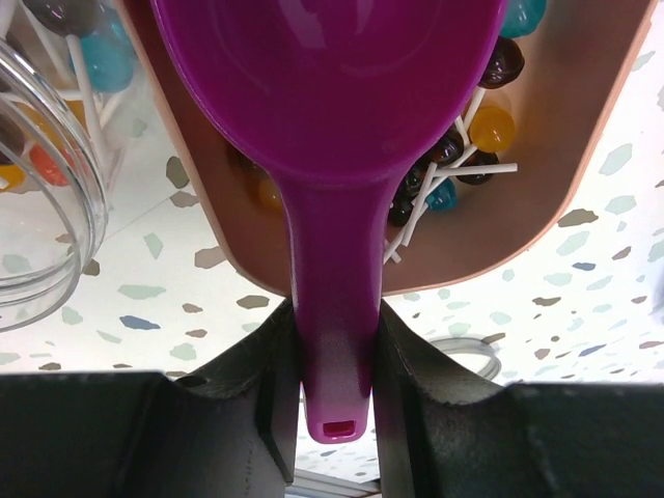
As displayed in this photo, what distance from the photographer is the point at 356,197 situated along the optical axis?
84 millimetres

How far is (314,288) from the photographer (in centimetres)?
10.1

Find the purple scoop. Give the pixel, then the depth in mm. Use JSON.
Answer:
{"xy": [332, 93], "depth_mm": 79}

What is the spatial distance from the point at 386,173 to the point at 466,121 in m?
0.068

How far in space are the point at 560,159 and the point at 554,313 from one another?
0.174 meters

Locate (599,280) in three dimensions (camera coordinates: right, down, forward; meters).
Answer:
(0.153, 0.015, 0.239)

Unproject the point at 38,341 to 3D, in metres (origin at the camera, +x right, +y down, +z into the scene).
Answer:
(-0.157, 0.045, 0.210)

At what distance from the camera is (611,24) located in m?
0.093

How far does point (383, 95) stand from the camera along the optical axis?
79 mm

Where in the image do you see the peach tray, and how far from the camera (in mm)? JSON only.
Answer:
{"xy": [550, 156], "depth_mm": 123}

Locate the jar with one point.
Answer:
(42, 208)

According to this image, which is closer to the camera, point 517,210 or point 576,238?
point 517,210

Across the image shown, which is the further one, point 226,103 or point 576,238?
point 576,238

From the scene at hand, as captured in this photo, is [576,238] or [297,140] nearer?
[297,140]

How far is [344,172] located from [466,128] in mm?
74

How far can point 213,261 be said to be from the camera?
182 millimetres

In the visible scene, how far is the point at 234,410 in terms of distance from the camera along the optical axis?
2.07 inches

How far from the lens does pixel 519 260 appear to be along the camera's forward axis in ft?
0.699

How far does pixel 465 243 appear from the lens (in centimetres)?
14.7

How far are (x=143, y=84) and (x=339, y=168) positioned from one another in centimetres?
7.9
